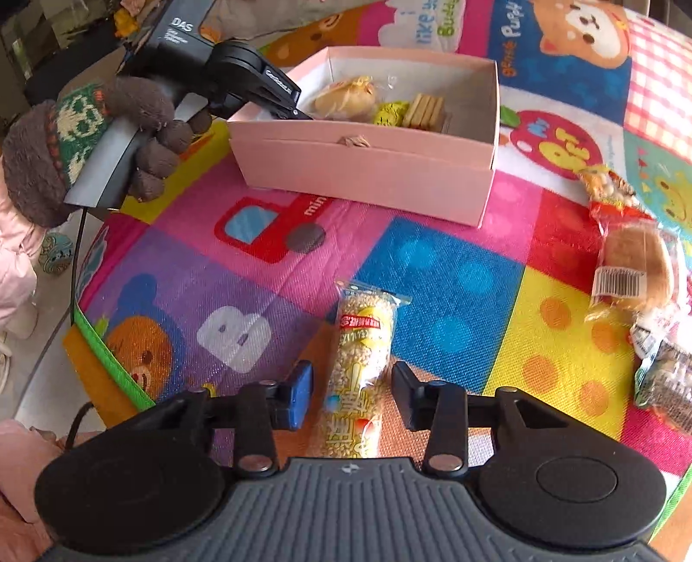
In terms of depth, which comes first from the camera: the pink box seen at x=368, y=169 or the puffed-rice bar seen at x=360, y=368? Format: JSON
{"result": "puffed-rice bar"}
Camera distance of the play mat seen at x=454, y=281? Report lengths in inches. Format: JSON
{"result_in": 7.7}
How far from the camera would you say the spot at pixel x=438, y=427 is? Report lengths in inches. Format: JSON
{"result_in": 2.8}
